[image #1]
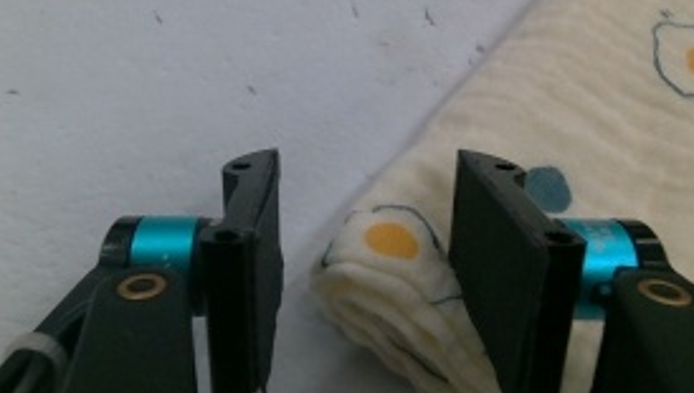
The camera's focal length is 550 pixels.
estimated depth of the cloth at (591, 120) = 4.9 inches
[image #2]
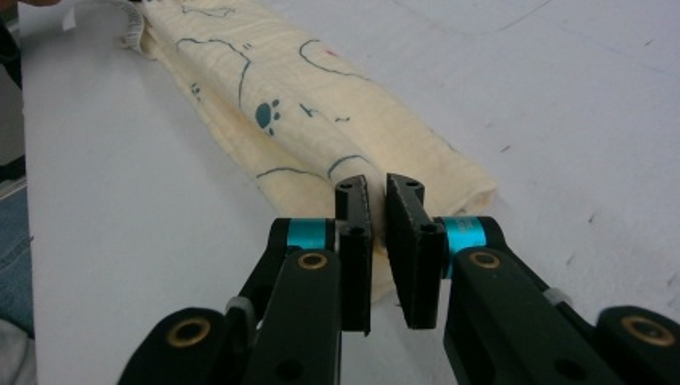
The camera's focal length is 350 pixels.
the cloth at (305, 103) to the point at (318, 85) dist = 0.9 inches
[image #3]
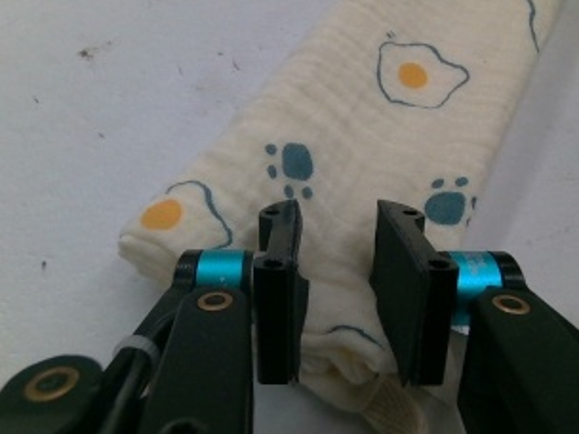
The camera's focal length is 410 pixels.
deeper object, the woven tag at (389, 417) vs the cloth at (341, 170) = The cloth
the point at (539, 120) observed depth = 5.7 inches
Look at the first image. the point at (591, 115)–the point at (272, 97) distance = 2.9 inches
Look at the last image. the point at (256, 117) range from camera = 4.9 inches
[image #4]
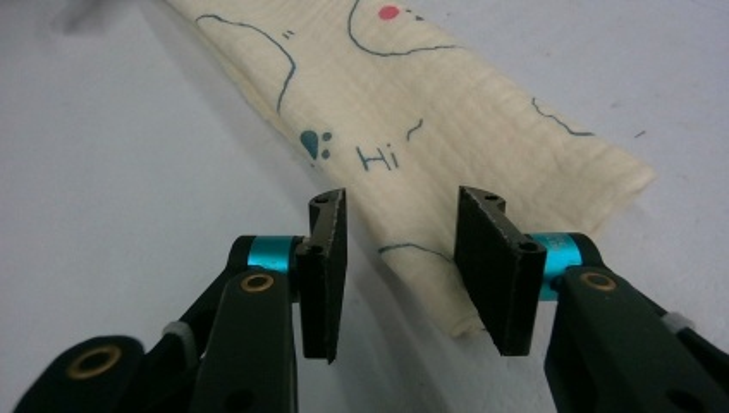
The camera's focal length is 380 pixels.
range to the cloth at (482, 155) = 4.4 inches
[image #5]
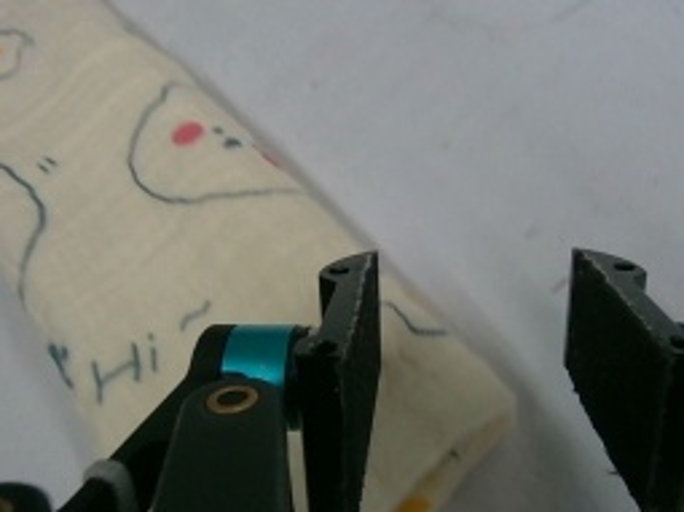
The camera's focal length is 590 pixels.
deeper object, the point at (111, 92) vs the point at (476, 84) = The point at (111, 92)
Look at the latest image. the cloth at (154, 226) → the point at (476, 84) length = 3.8 inches
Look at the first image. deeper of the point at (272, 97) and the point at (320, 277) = The point at (272, 97)
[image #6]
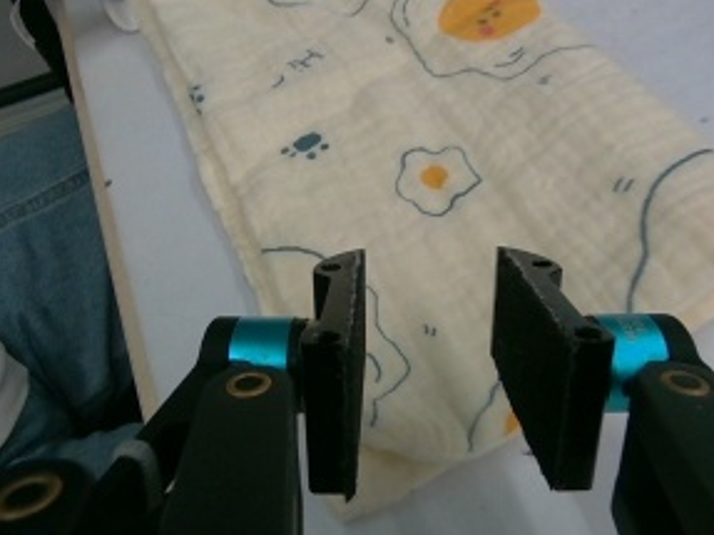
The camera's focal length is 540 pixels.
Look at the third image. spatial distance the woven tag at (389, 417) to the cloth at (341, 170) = 2.7 inches
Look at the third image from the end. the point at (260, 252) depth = 3.1 inches
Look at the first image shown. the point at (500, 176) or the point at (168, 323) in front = The point at (168, 323)
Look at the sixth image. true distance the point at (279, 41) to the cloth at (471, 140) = 4.1 inches
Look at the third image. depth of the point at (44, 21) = 6.8 inches
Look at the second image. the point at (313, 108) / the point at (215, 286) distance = 3.6 inches
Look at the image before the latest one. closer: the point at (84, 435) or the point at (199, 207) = The point at (84, 435)
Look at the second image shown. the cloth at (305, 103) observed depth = 6.4 inches
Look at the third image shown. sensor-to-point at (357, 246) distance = 4.1 inches
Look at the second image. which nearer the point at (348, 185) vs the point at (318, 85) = The point at (348, 185)
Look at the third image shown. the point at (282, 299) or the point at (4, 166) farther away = The point at (4, 166)
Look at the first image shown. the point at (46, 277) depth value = 4.2 inches
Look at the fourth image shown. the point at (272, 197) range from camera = 5.2 inches
